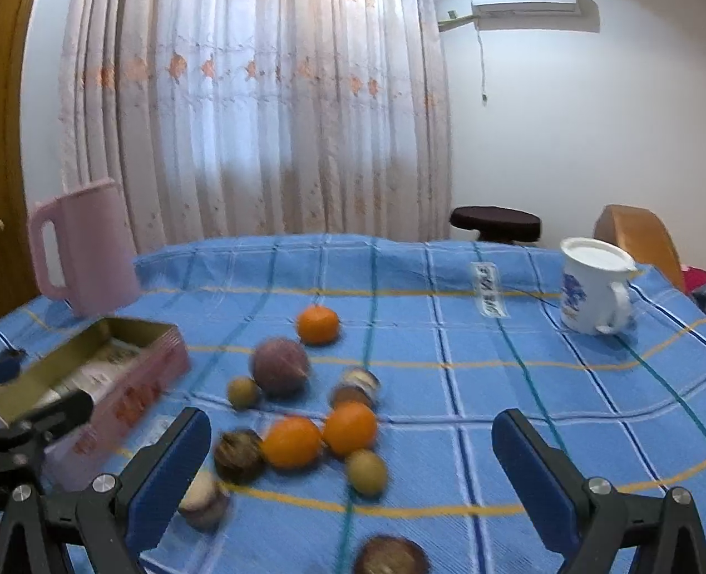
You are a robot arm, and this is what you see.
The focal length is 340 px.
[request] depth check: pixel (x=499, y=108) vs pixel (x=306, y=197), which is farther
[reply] Pixel (x=499, y=108)
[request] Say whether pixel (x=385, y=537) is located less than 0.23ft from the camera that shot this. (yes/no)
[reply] No
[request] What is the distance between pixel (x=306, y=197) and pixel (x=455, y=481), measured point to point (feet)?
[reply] 4.8ft
